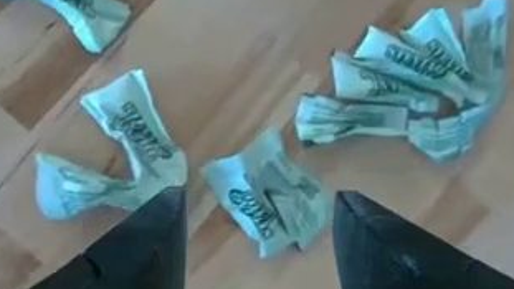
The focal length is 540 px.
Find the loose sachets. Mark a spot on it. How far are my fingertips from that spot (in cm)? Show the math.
Where the fingertips would meet: at (268, 220), depth ≈ 11.0 cm
Loose sachets: at (263, 195), depth ≈ 25.8 cm
Forward = object depth - fingertip depth = 25.8 - 11.0 = 14.8 cm
Right of the fingertips ≈ 1.1 cm
Down from the fingertips ≈ 1.4 cm
Total distance = √(forward² + right² + down²) = √(14.8² + 1.1² + 1.4²) = 14.9 cm
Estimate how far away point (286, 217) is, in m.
0.263
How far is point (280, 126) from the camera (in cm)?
26.9
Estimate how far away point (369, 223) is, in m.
0.093
